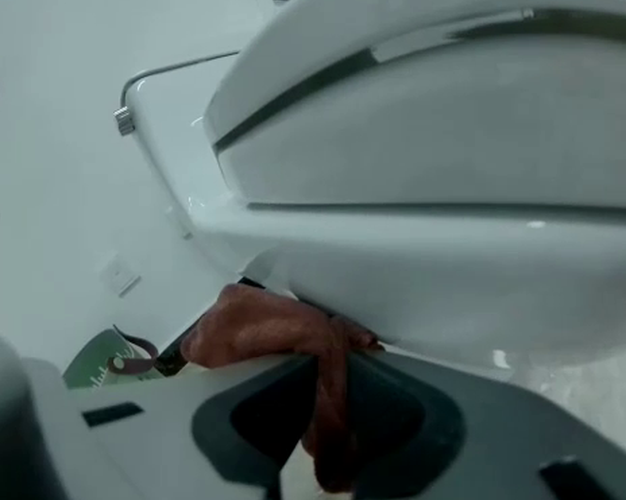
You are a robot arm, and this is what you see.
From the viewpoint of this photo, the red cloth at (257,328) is 0.108 meters away.
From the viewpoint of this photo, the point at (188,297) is 0.592 meters away.
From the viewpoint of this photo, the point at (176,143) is 0.230 meters away.
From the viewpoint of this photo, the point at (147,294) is 0.511 meters away.
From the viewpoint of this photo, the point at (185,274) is 0.576 meters away.
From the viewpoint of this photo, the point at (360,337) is 0.104 meters away.
